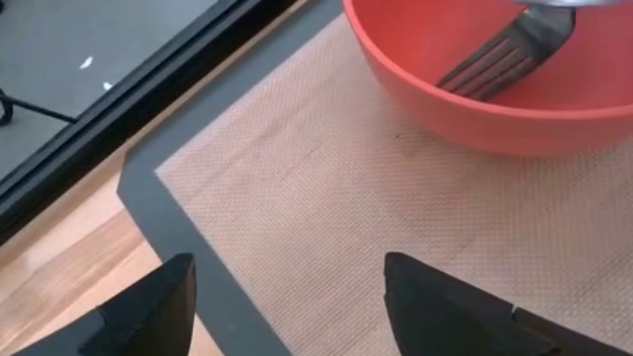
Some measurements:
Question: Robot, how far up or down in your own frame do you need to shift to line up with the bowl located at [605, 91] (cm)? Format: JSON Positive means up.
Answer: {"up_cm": 3.4}

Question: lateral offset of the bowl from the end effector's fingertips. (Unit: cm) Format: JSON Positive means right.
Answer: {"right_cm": 14.7}

